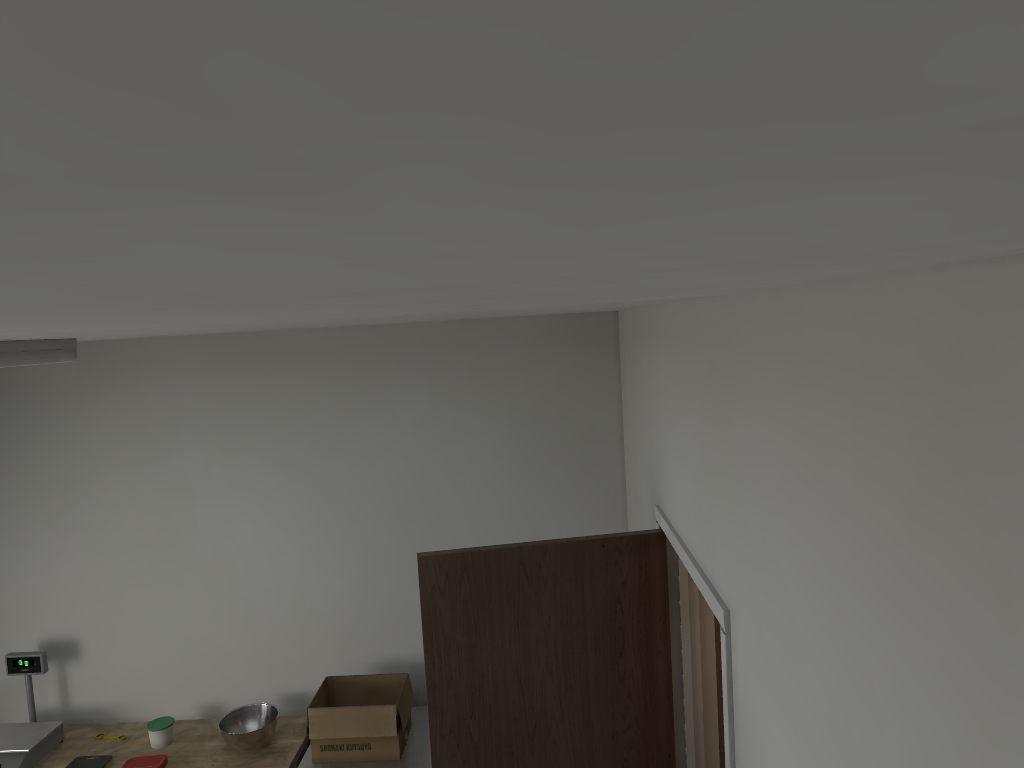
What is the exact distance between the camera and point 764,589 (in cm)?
129.4

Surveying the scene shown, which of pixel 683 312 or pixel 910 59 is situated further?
pixel 683 312

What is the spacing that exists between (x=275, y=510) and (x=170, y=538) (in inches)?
20.40

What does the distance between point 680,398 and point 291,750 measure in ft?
8.04

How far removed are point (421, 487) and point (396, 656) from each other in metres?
0.82

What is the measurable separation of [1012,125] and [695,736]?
2657mm

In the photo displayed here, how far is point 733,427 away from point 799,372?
395 mm

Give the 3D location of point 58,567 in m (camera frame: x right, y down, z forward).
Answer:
(-2.138, 0.865, 3.524)

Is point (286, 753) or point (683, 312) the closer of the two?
point (683, 312)

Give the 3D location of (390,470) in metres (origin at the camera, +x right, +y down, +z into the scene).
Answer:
(-0.558, 0.397, 3.435)

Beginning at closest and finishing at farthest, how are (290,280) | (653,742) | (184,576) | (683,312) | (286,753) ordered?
(290,280) < (683,312) < (653,742) < (286,753) < (184,576)

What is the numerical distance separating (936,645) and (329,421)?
9.766 feet

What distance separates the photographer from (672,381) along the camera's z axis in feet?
6.81

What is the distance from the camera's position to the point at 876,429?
0.83 m

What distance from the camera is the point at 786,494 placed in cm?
114.8

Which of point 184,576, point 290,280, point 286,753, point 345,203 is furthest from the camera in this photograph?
point 184,576

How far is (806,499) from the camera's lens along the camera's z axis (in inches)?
41.77

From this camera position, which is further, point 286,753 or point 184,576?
point 184,576

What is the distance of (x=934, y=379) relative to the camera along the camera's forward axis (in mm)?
700

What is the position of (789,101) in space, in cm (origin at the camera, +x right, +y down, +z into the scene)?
(4.1, -4.2, 11.1)

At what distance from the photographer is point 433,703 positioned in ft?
7.49

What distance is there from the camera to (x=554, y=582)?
7.580 ft

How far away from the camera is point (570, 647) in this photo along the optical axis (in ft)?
7.65
